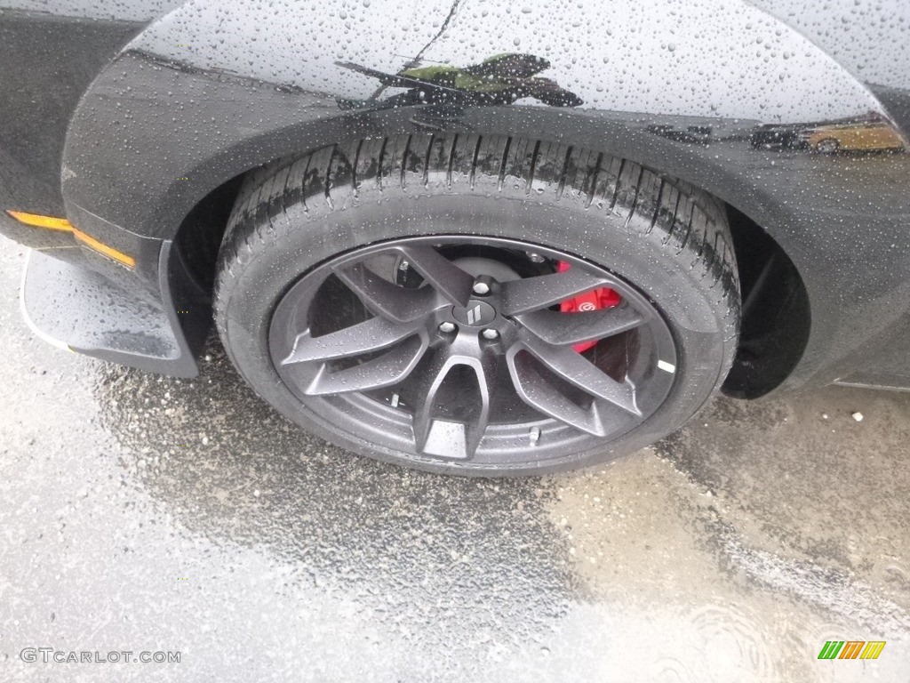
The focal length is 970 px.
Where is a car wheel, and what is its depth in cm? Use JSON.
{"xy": [477, 302], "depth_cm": 132.2}
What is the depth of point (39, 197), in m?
1.21
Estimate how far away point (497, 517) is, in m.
1.51
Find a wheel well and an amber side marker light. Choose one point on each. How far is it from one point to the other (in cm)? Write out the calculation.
Wheel well: pixel (754, 260), depth ≈ 135.3 cm
Amber side marker light: pixel (75, 233), depth ≈ 125.0 cm
Gap across the image ≈ 90.6 cm
Depth gap = 135.3 - 125.0 = 10.3 cm
Straight-line distance = sqrt(gap across the image^2 + depth gap^2) = sqrt(90.6^2 + 10.3^2) = 91.2 cm
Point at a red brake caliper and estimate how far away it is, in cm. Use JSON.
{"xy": [586, 304], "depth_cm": 144.9}
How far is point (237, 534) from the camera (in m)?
1.46
